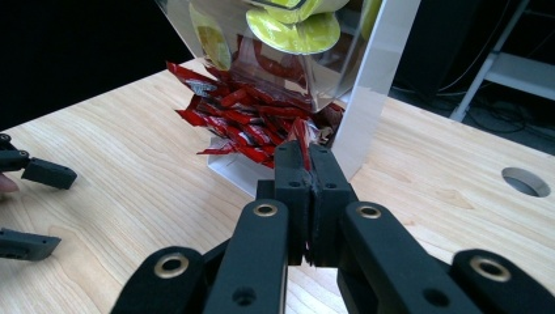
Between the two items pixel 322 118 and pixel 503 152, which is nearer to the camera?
pixel 322 118

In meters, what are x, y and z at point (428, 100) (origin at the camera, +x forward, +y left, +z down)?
(1.511, -0.809, -0.303)

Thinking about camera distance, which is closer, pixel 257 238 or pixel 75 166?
pixel 257 238

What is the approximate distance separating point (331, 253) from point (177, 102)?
396 mm

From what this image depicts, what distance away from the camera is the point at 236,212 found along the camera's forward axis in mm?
283

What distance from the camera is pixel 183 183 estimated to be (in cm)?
30.7

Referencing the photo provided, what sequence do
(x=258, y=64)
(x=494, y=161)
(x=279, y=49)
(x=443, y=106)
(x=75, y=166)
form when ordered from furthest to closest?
(x=443, y=106) > (x=494, y=161) > (x=75, y=166) > (x=258, y=64) > (x=279, y=49)

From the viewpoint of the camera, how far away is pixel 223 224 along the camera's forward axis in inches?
10.71

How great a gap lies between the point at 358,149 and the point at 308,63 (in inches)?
6.22

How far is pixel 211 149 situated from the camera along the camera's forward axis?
213 mm

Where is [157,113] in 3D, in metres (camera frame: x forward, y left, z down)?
(0.402, 0.169, -0.062)

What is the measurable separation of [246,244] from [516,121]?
2155mm

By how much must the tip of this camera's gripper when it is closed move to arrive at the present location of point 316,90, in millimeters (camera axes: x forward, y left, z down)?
(63, -15, -47)

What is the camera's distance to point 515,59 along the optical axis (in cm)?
150.1

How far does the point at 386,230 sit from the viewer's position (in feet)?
0.217

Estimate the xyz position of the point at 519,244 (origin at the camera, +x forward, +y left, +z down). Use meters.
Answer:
(0.274, -0.234, 0.085)

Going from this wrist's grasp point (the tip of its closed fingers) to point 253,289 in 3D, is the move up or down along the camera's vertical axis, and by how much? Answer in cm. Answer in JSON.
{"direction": "down", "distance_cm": 1.7}

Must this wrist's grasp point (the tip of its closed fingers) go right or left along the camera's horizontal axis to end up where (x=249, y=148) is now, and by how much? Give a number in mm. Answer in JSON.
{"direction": "left", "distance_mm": 30}

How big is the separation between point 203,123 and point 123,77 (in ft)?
2.973

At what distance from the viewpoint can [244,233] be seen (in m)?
0.065

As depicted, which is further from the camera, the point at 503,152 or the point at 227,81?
the point at 503,152

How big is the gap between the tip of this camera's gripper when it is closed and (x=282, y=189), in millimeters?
33

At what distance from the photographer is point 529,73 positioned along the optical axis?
1.400 metres

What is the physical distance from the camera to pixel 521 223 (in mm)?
293

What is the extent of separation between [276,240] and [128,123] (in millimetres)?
380

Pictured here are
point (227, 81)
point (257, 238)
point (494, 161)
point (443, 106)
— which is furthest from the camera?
point (443, 106)

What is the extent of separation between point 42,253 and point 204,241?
126mm
